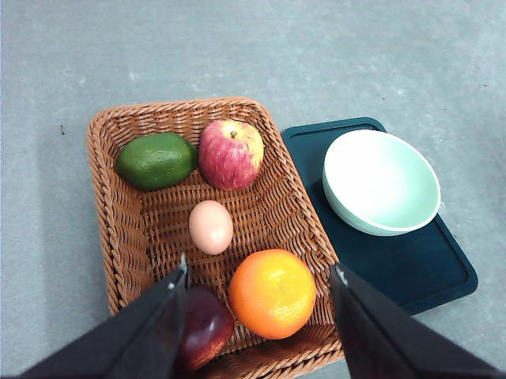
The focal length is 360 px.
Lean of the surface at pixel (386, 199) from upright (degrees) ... 58°
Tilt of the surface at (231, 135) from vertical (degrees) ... 78°
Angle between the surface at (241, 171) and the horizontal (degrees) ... 70°
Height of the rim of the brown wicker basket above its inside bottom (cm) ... 5.6 cm
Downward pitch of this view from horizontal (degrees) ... 56°
